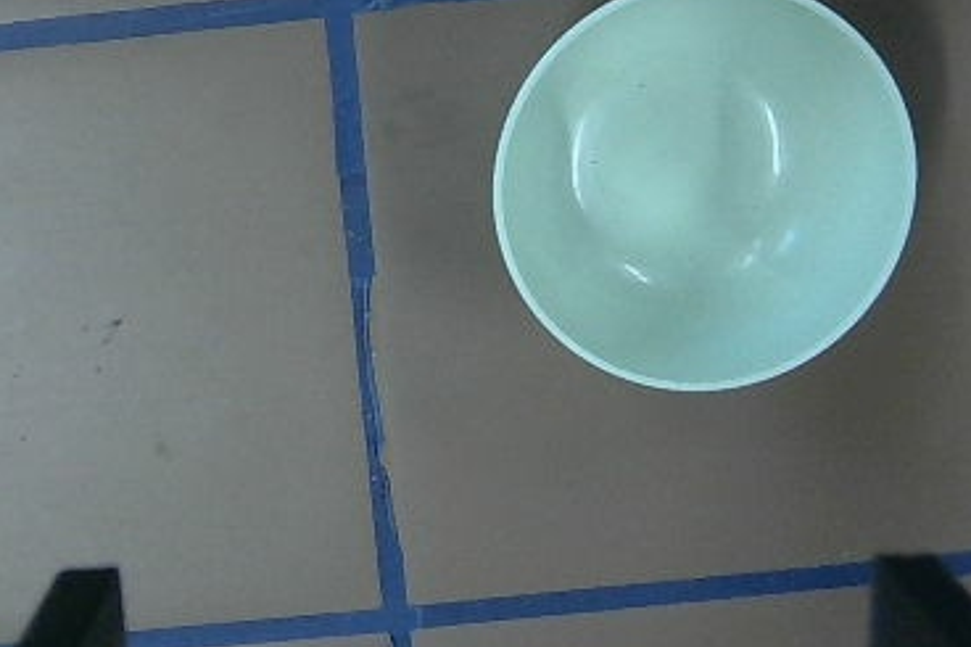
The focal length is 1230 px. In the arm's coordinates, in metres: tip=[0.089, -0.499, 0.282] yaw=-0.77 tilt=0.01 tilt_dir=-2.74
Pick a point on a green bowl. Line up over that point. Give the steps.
Green bowl: at (705, 159)
Spot straight below the gripper: (435, 211)
Gap right in the picture ≈ 0.098 m
Gap up in the picture ≈ 0.017 m
Picture right, in the arm's axes = (cos(yaw), sin(yaw)) = (cos(-0.77), sin(-0.77)) = (0.718, -0.696)
Picture up, in the arm's axes = (-sin(yaw), cos(yaw)) = (0.696, 0.718)
Move = gap right · picture right + gap up · picture up = 0.098 · (0.718, -0.696) + 0.017 · (0.696, 0.718) = (0.082, -0.056) m
New position = tip + move = (0.089, -0.499) + (0.082, -0.056) = (0.171, -0.555) m
Distance to move = √(0.082² + (-0.056)²) = 0.099 m
Lined up to begin with (within 0.02 m)? 0.099 ≥ 0.02, so no
